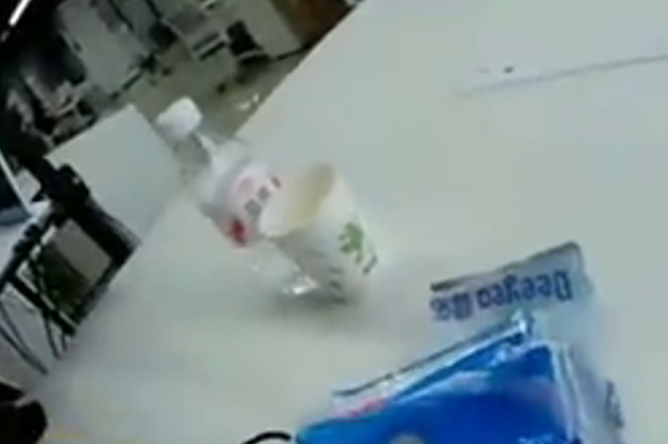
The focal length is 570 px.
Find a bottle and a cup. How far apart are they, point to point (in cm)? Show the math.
Bottle: at (232, 187), depth ~ 39.6 cm
Cup: at (311, 216), depth ~ 37.6 cm
Offset in the image plane ~ 6.5 cm
Depth offset = 39.6 - 37.6 = 2.0 cm
Distance = sqrt(offset in the image plane**2 + depth offset**2) = sqrt(6.5**2 + 2.0**2) = 6.8 cm
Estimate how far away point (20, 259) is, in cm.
56.3
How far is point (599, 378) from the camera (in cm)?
25.7
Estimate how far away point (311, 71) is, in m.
0.933
